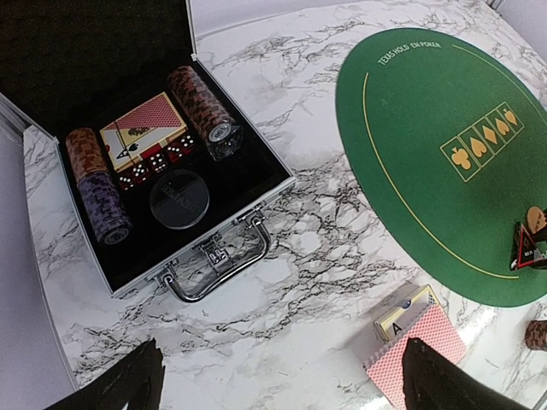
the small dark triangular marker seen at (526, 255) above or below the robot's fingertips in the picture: above
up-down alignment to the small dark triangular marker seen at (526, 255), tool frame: down: 9 cm
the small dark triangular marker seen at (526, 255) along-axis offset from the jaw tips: 17 cm
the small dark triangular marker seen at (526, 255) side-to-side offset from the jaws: right: 33 cm
